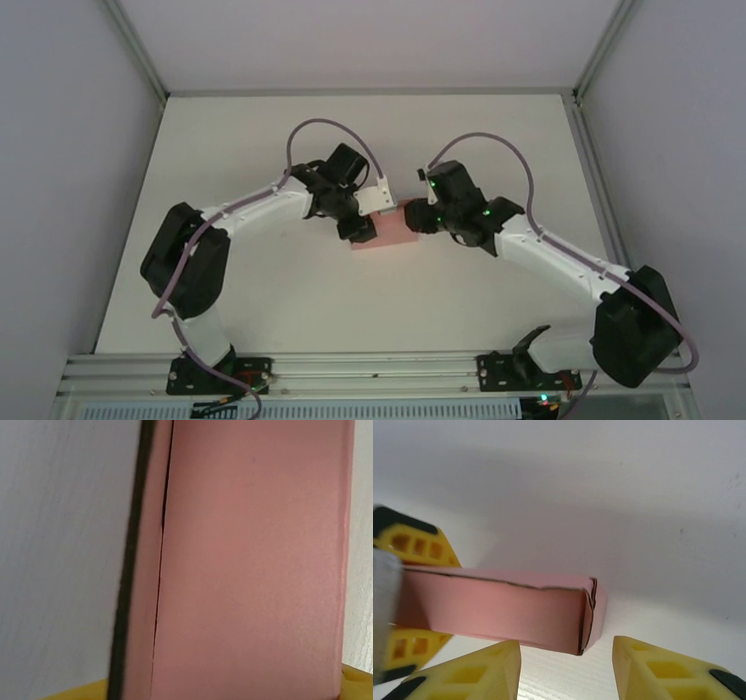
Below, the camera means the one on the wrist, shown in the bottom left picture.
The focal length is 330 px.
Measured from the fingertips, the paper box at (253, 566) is 0.039 meters away.
